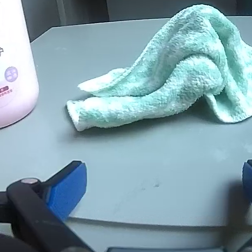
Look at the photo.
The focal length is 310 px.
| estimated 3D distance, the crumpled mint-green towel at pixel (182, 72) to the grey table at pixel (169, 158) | 6.1 centimeters. |
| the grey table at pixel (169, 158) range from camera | 20.1 centimeters. |
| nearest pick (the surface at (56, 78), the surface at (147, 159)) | The surface at (147, 159). |
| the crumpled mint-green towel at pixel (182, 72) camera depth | 21.3 centimeters. |
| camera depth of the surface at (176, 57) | 22.3 centimeters. |
